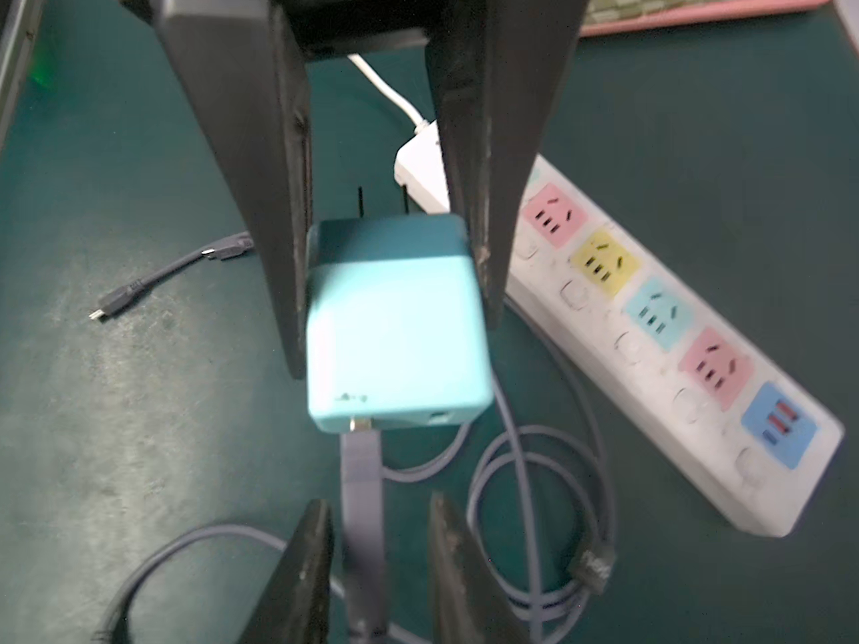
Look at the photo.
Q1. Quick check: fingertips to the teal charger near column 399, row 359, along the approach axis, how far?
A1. 1.1 centimeters

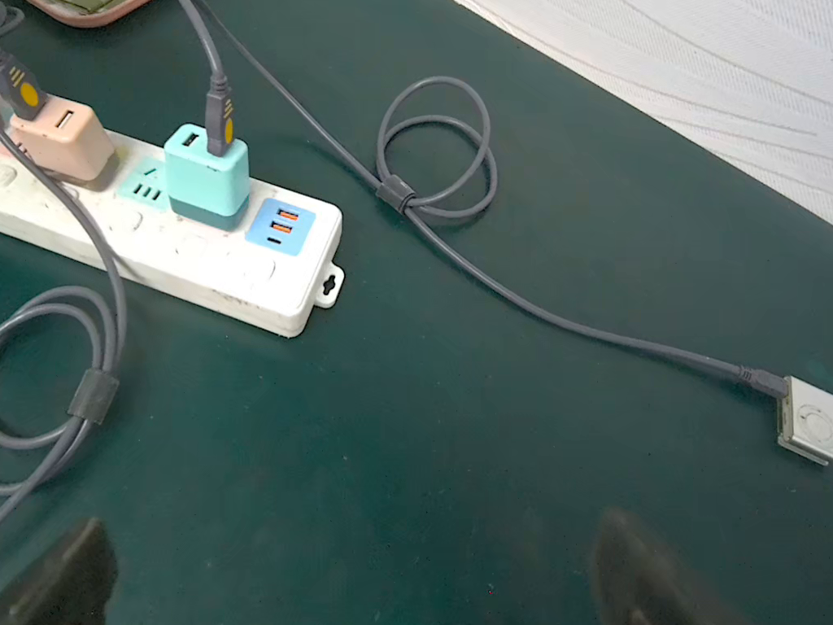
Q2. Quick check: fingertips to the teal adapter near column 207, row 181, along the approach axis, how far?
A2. 21.9 centimeters

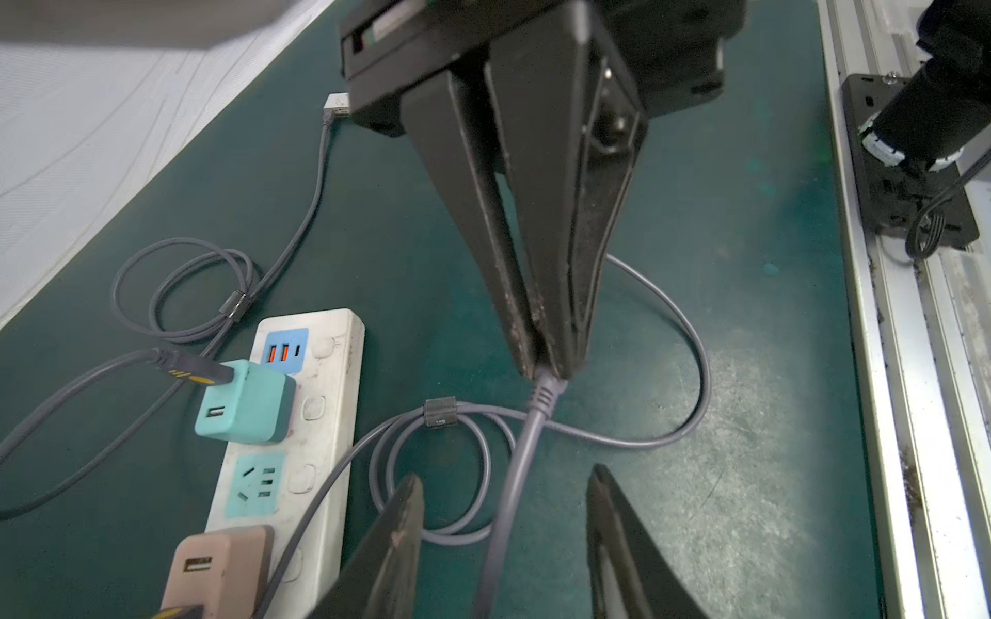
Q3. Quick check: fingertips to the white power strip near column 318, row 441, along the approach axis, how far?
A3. 10.2 centimeters

